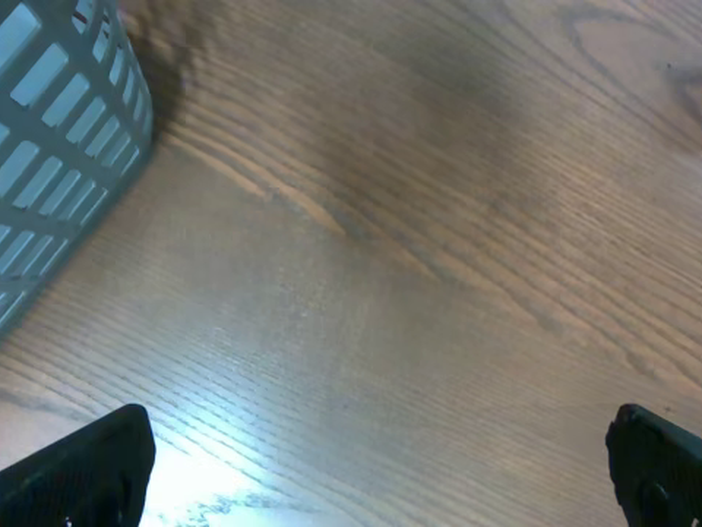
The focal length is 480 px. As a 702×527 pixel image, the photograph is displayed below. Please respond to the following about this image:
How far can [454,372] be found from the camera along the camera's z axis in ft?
1.139

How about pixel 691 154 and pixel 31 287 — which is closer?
pixel 31 287

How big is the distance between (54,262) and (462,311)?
0.894 ft

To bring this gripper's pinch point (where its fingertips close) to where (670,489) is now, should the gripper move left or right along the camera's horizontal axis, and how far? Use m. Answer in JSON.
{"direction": "right", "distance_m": 0.045}

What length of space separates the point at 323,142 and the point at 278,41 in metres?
0.086

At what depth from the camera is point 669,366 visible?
36.3 centimetres

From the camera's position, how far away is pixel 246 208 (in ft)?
1.139

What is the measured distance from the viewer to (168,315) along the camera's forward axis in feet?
1.094

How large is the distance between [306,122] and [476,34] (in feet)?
0.520

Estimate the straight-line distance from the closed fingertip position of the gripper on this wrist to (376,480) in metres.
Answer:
0.267

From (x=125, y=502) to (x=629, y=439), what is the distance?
0.309 ft

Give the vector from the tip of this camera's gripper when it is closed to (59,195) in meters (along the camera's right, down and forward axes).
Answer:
(-0.148, -0.068, 0.145)

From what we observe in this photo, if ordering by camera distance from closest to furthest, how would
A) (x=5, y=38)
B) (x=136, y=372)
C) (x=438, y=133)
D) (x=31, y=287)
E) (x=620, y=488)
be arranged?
(x=620, y=488) < (x=5, y=38) < (x=31, y=287) < (x=136, y=372) < (x=438, y=133)

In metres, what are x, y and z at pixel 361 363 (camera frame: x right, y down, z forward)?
(0.008, 0.072, 0.342)

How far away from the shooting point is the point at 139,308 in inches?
13.08

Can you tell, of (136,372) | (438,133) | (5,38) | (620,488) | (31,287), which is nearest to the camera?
(620,488)

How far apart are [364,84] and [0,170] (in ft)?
0.826

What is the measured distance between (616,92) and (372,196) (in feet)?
0.754

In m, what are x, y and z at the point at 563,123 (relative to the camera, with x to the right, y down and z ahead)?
(0.174, -0.114, 0.378)

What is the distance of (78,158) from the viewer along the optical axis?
0.236 meters

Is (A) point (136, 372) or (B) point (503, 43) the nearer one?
(A) point (136, 372)

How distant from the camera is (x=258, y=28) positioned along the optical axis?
364mm

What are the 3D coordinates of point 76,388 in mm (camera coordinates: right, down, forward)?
(-182, 83, 323)

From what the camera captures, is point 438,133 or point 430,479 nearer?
point 430,479

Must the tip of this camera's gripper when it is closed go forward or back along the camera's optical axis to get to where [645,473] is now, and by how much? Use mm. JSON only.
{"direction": "back", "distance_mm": 18}

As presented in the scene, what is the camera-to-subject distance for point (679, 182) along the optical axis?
1.256 ft

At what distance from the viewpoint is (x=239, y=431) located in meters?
0.329
